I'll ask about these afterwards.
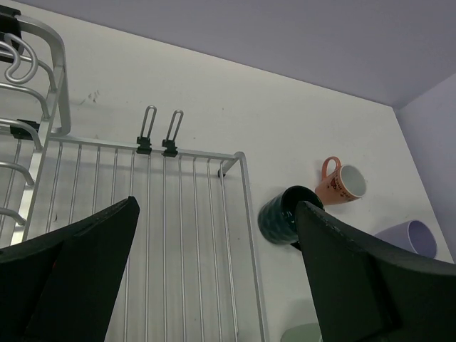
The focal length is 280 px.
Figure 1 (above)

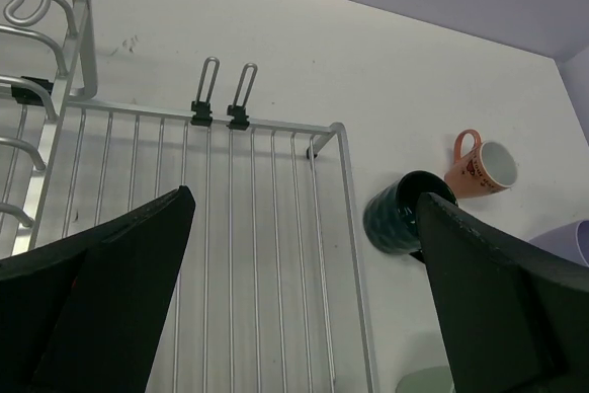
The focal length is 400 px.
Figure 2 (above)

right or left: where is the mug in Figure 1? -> right
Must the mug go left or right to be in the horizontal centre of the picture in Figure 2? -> left
